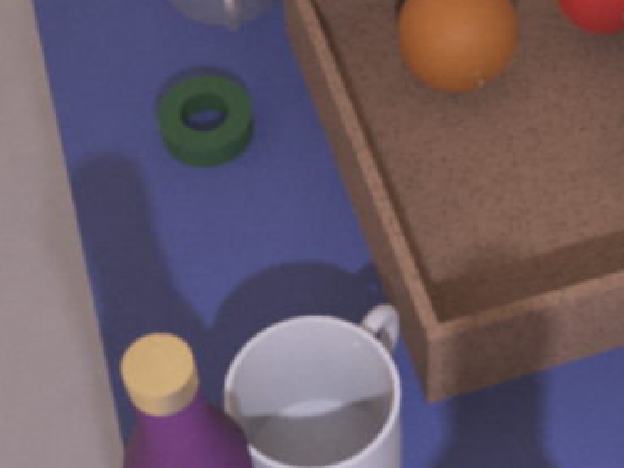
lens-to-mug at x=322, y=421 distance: 843 millimetres
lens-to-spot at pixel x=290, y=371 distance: 816 millimetres
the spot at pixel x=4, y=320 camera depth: 1652 millimetres
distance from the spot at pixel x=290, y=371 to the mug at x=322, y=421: 45 millimetres
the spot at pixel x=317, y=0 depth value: 982 millimetres
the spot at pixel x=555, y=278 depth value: 888 millimetres
